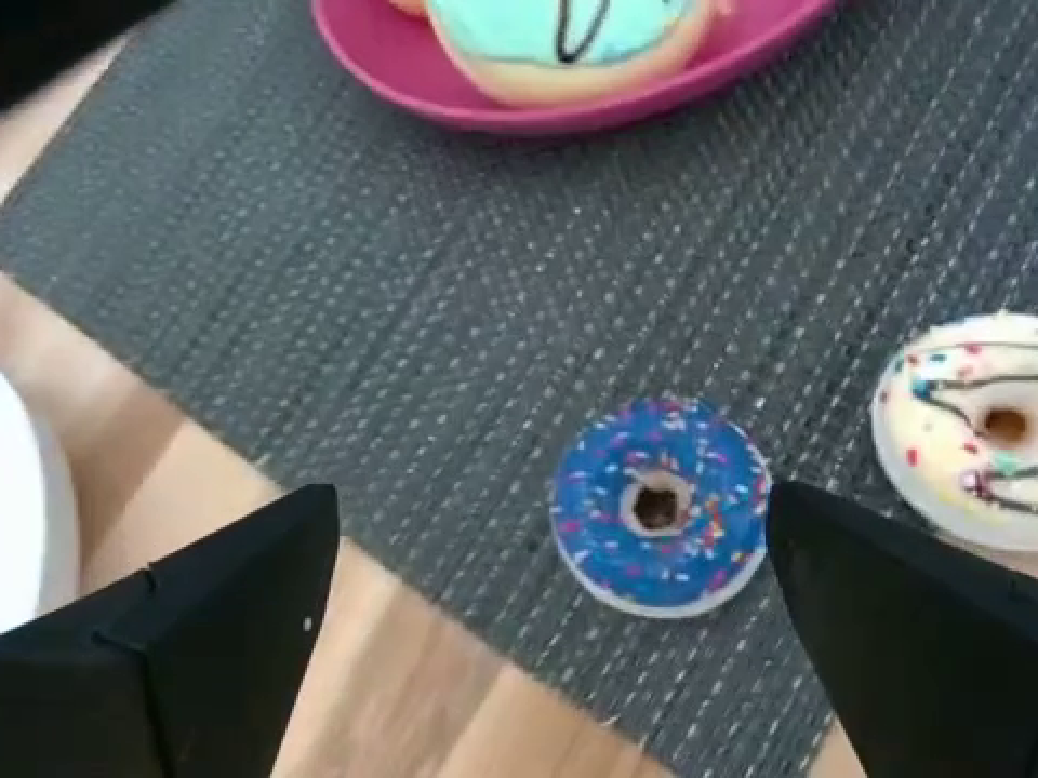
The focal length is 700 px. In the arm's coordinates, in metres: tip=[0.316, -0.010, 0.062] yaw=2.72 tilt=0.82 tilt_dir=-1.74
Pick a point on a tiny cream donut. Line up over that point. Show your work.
Tiny cream donut: pixel (1013, 428)
Going straight down, the gripper lands at: (600, 574)
Error right in the picture ≈ 0.086 m
Error up in the picture ≈ 0.024 m
Picture right, in the arm's axes = (cos(yaw), sin(yaw)) = (cos(2.72), sin(2.72)) = (-0.912, 0.409)
Picture up, in the arm's axes = (-sin(yaw), cos(yaw)) = (-0.409, -0.912)
Move = error right × picture right + error up × picture up = 0.086 × (-0.912, 0.409) + 0.024 × (-0.409, -0.912) = (-0.088, 0.013) m
Goal = tip + move = (0.316, -0.010) + (-0.088, 0.013) = (0.228, 0.003) m
Length of the move = √((-0.088)² + 0.013²) = 0.089 m
Already lined up (within 0.02 m)? 0.089 ≥ 0.02, so no
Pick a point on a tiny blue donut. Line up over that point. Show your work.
Tiny blue donut: pixel (660, 502)
Going straight down, the gripper lands at: (600, 574)
Error right in the picture ≈ 0.014 m
Error up in the picture ≈ 0.016 m
Picture right, in the arm's axes = (cos(yaw), sin(yaw)) = (cos(2.72), sin(2.72)) = (-0.912, 0.409)
Picture up, in the arm's axes = (-sin(yaw), cos(yaw)) = (-0.409, -0.912)
Move = error right × picture right + error up × picture up = 0.014 × (-0.912, 0.409) + 0.016 × (-0.409, -0.912) = (-0.019, -0.009) m
Goal = tip + move = (0.316, -0.010) + (-0.019, -0.009) = (0.297, -0.019) m
Length of the move = √((-0.019)² + (-0.009)²) = 0.021 m
Already lined up (within 0.02 m)? 0.021 ≥ 0.02, so no
